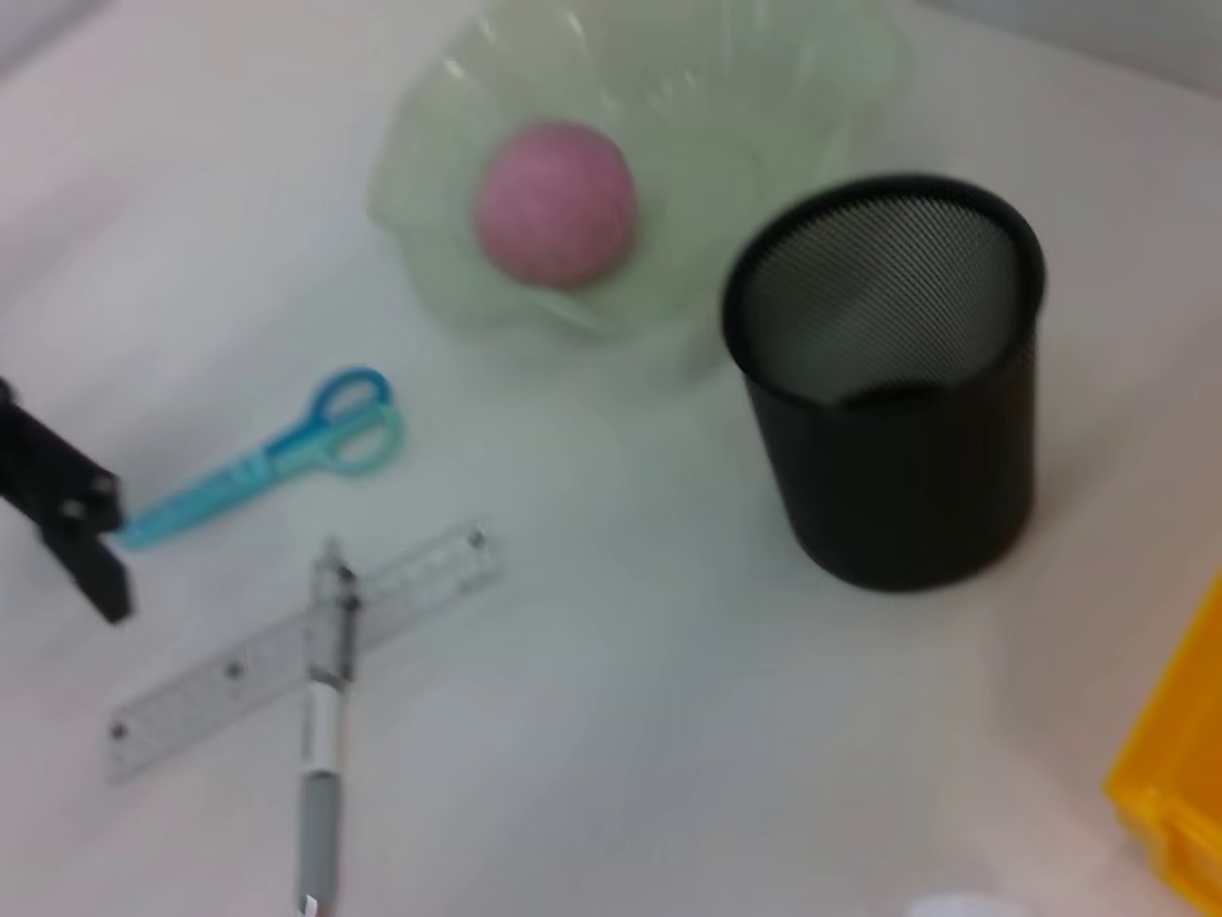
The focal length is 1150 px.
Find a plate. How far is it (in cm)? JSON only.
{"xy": [762, 75], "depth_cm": 50.1}
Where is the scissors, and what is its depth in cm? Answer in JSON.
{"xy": [268, 459], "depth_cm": 46.3}
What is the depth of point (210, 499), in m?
0.46
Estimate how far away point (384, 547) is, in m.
0.43
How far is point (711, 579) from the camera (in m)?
0.38
